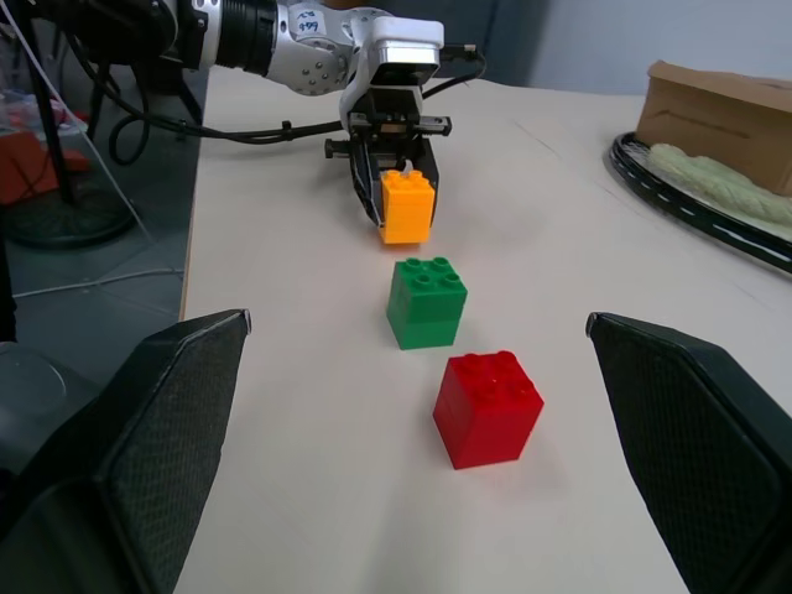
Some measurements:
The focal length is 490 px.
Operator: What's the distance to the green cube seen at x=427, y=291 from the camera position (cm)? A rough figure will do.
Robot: That's 24cm.
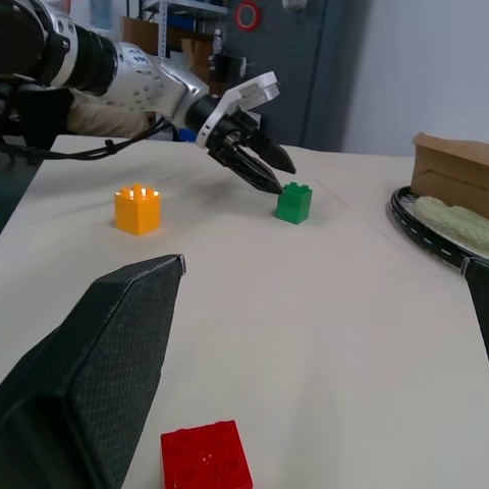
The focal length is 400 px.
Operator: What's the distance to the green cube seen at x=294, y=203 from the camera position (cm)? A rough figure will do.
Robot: That's 45cm.
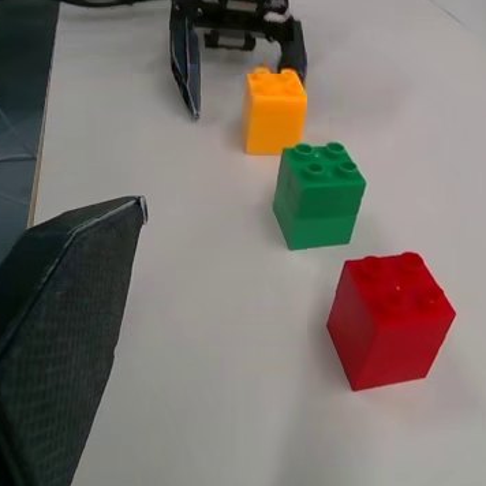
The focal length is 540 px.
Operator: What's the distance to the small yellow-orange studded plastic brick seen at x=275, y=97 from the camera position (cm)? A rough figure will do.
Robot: That's 28cm.
